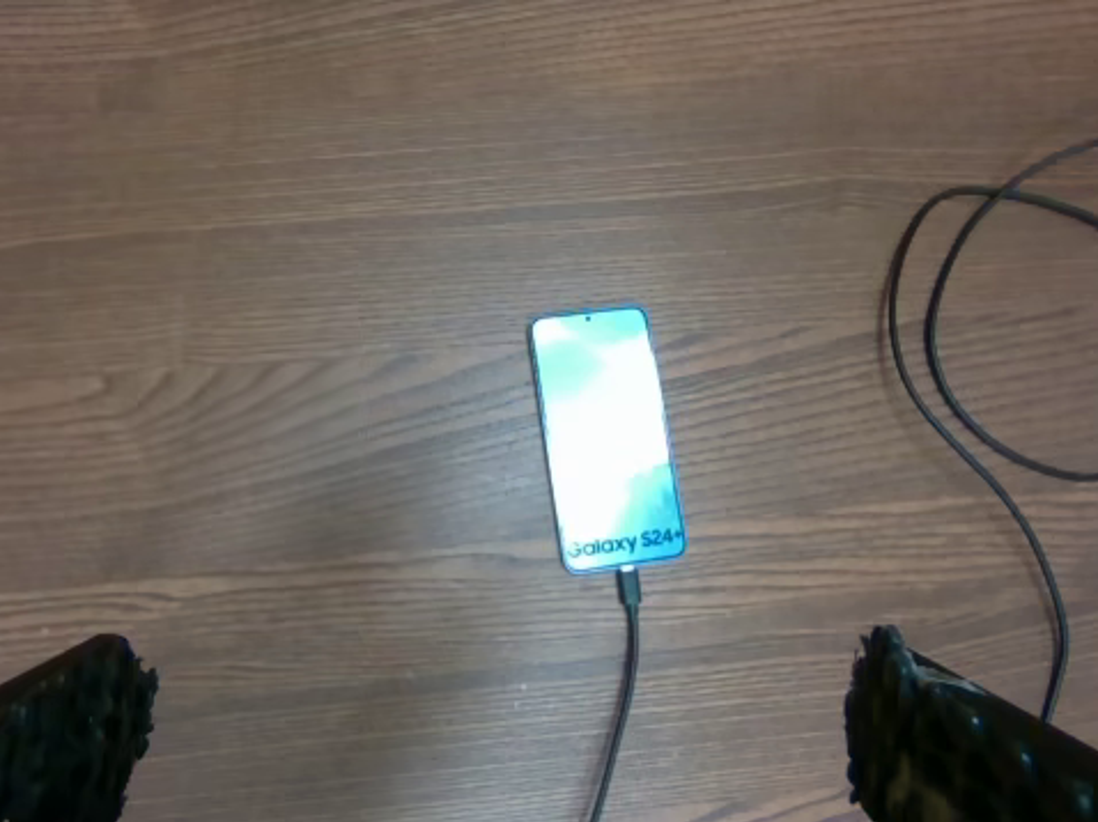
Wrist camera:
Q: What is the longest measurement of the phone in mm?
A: It's about 157 millimeters long.
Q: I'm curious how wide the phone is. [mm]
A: 75 millimeters wide.
